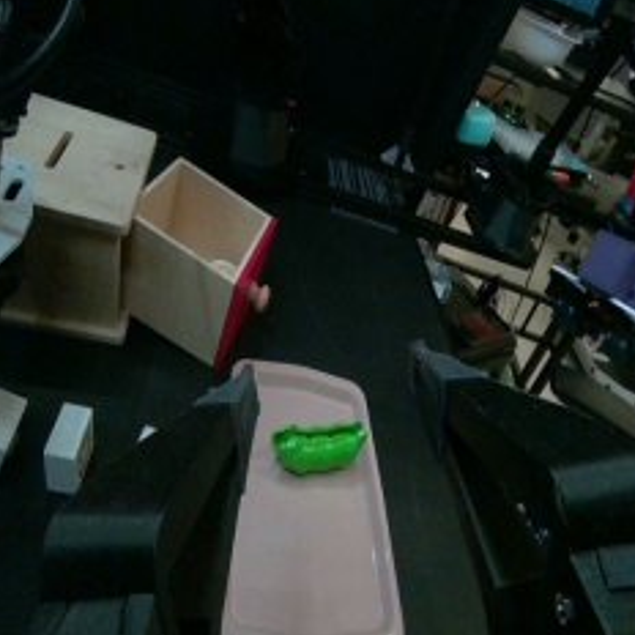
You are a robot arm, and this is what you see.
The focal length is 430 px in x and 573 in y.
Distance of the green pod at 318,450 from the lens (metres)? 0.389 metres
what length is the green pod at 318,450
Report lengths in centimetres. 7.8 centimetres
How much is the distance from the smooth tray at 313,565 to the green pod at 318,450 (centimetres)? 7.2 centimetres
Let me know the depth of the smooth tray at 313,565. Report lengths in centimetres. 35.5 centimetres
